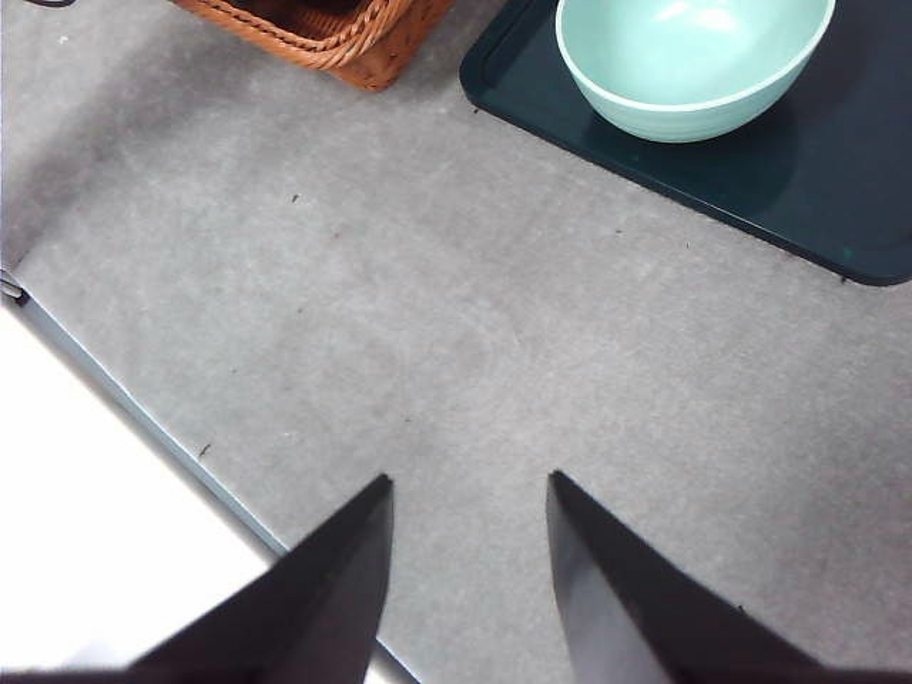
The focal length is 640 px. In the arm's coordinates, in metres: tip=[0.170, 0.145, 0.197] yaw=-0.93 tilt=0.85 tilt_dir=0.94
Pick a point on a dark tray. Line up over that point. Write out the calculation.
Dark tray: at (812, 177)
Spot straight below the gripper: (597, 571)
Offset right in the picture ≈ 0.115 m
Offset up in the picture ≈ 0.173 m
Picture right, in the arm's axes = (cos(yaw), sin(yaw)) = (cos(-0.93), sin(-0.93)) = (0.598, -0.802)
Picture up, in the arm's axes = (-sin(yaw), cos(yaw)) = (0.802, 0.598)
Move = offset right × picture right + offset up × picture up = 0.115 × (0.598, -0.802) + 0.173 × (0.802, 0.598) = (0.208, 0.011) m
Target = tip + move = (0.170, 0.145) + (0.208, 0.011) = (0.378, 0.156) m
Distance to move = √(0.208² + 0.011²) = 0.208 m
Already lined up (within 0.02 m)? 0.208 ≥ 0.02, so no
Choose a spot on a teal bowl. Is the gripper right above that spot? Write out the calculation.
Teal bowl: at (673, 70)
Spot straight below the gripper: (597, 571)
Offset right in the picture ≈ 0.061 m
Offset up in the picture ≈ 0.251 m
Picture right, in the arm's axes = (cos(yaw), sin(yaw)) = (cos(-0.93), sin(-0.93)) = (0.598, -0.802)
Picture up, in the arm's axes = (-sin(yaw), cos(yaw)) = (0.802, 0.598)
Move = offset right × picture right + offset up × picture up = 0.061 × (0.598, -0.802) + 0.251 × (0.802, 0.598) = (0.238, 0.101) m
Target = tip + move = (0.170, 0.145) + (0.238, 0.101) = (0.408, 0.246) m
Distance to move = √(0.238² + 0.101²) = 0.259 m
Lined up (within 0.02 m)? 0.259 ≥ 0.02, so no
